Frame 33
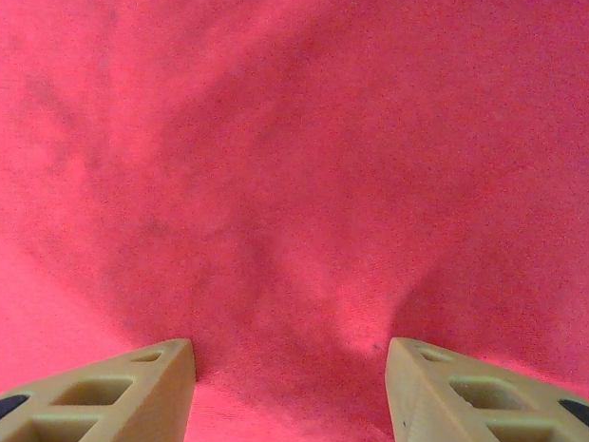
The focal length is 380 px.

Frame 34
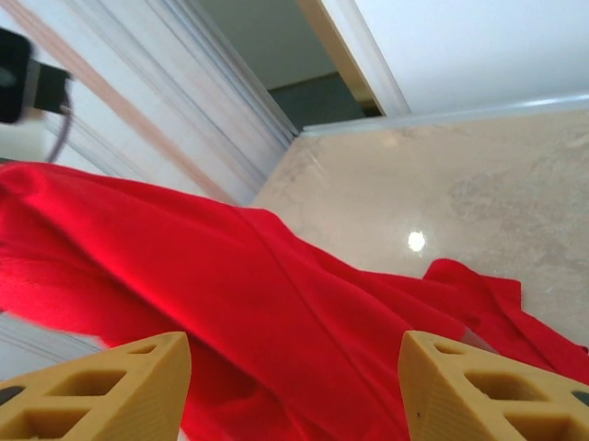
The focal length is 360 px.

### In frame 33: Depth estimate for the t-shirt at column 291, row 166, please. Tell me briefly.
Looks like 8.7 cm.

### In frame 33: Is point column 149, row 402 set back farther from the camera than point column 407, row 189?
Nope.

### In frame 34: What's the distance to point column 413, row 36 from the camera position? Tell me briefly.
Depth: 63.1 cm.

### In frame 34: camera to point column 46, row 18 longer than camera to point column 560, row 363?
Yep.

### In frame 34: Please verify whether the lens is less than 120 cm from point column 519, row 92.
Yep.

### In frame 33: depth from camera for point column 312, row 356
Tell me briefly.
9.8 cm or so.

